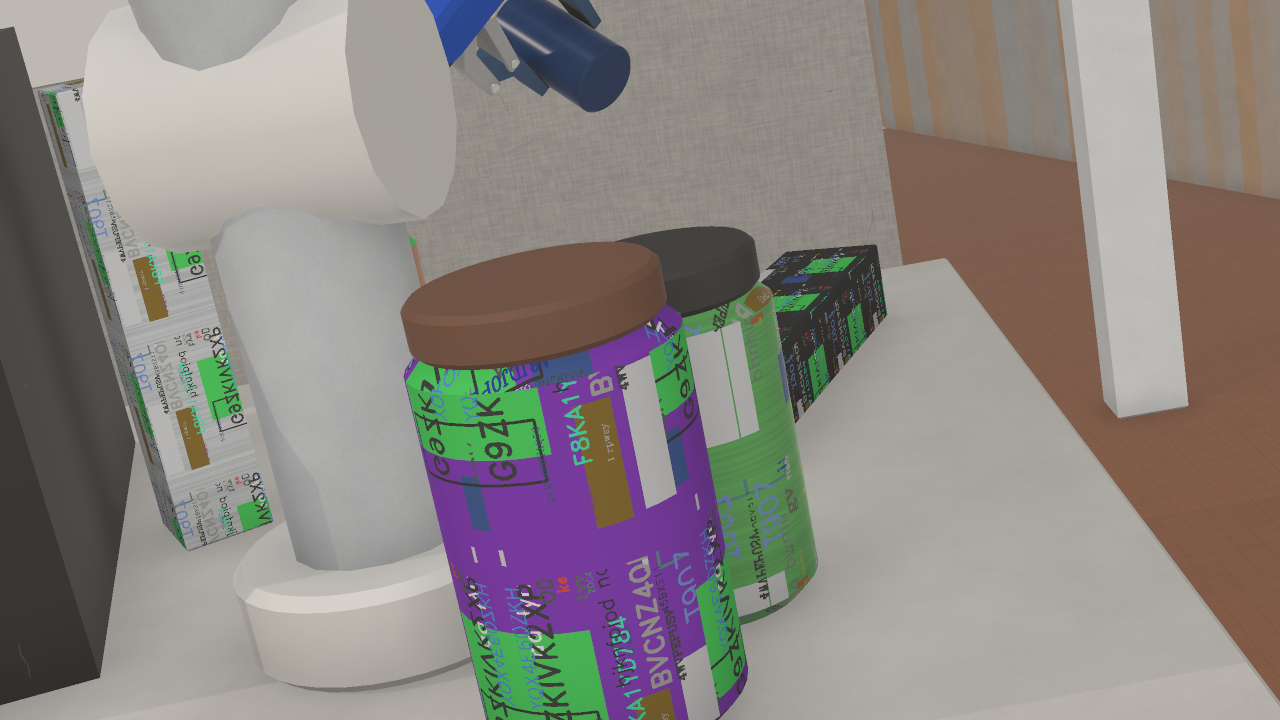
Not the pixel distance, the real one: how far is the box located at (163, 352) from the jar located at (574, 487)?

approx. 304 mm

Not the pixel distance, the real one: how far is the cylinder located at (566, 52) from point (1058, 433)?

approx. 312 mm

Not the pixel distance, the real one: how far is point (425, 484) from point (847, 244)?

approx. 742 mm

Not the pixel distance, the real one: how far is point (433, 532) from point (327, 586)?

approx. 39 mm

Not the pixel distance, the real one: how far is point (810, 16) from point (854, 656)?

approx. 775 mm

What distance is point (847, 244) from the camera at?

approx. 1246 mm

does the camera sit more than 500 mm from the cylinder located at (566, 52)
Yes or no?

yes

